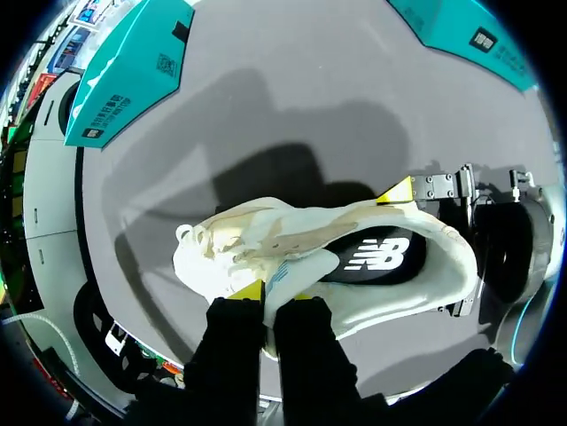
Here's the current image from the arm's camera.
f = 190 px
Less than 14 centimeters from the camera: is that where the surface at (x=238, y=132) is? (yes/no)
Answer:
No
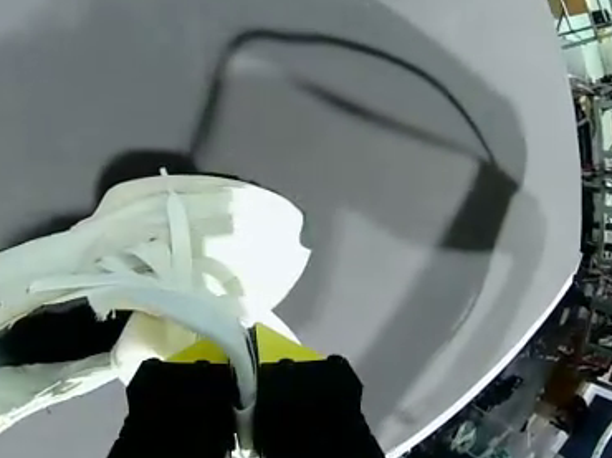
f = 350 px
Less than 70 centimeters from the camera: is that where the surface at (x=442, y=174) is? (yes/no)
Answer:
Yes
